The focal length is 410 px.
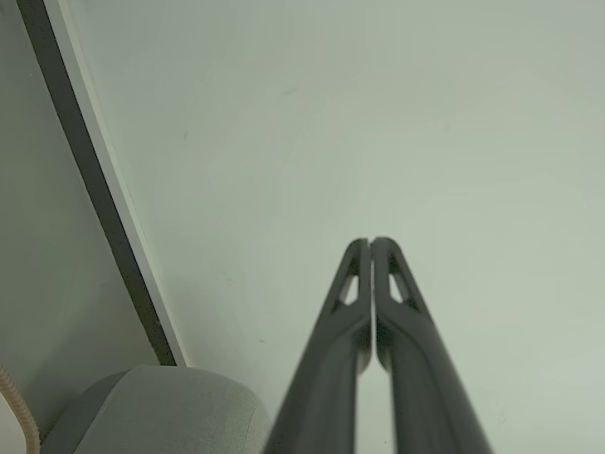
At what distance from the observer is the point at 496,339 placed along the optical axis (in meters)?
0.827

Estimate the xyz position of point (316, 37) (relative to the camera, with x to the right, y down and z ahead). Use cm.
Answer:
(2.0, -26.7, 56.3)

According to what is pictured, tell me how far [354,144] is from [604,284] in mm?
562

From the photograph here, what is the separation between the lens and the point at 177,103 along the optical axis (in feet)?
2.144

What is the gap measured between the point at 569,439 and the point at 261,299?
2.984 ft

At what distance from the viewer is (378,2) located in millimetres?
524

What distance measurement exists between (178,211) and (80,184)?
168mm

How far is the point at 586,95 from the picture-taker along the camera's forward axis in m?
0.536

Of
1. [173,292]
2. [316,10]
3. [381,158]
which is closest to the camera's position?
[316,10]

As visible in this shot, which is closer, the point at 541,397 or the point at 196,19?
the point at 196,19

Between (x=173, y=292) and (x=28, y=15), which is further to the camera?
(x=173, y=292)

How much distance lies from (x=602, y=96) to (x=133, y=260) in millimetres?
874

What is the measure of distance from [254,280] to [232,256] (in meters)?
0.068

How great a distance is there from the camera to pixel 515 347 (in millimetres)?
832

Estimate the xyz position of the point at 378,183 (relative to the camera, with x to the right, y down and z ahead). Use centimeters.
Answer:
(12.8, -7.5, 67.2)

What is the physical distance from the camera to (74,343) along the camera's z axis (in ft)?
2.474

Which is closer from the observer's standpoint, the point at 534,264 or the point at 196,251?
the point at 534,264

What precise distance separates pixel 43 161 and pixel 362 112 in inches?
19.59

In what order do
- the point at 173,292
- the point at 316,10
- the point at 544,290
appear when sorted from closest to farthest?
the point at 316,10 → the point at 544,290 → the point at 173,292

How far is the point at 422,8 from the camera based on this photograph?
1.701 ft

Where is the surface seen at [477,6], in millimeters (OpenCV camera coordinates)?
(233, -298, 504)

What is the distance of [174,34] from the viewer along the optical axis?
0.595 m

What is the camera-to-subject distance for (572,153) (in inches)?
23.13
